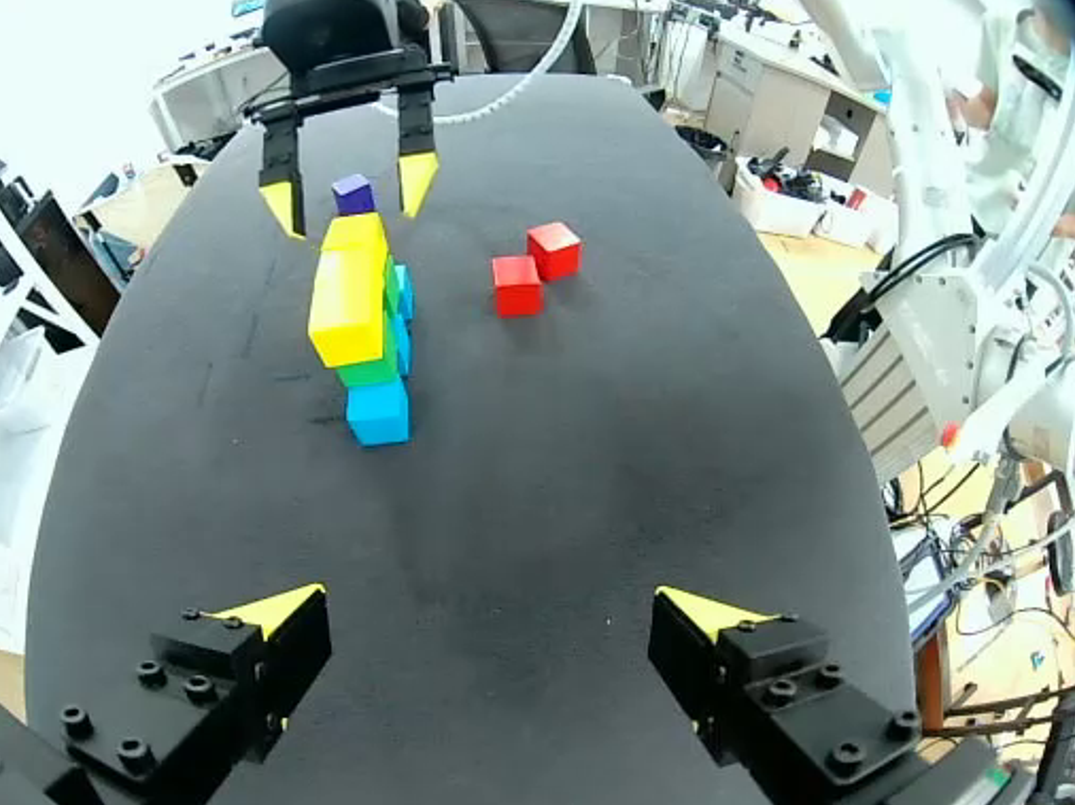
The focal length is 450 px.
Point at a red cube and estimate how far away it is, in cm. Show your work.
Location: (517, 272)
Edges: (514, 255), (521, 315)
Apparent span = √((521 - 514)² + (315 - 255)²) = 60 px
Physical span ≈ 4.2 cm
Distance from the camera = focal length · physical span / apparent span = 450 · 4.2 / 60 = 31.5 cm
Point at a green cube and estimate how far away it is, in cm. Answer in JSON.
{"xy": [370, 372], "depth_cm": 23.2}
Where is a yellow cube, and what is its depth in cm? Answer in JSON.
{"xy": [343, 323], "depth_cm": 19.5}
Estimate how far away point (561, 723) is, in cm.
18.6
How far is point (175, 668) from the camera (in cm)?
5.8
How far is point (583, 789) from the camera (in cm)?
16.7
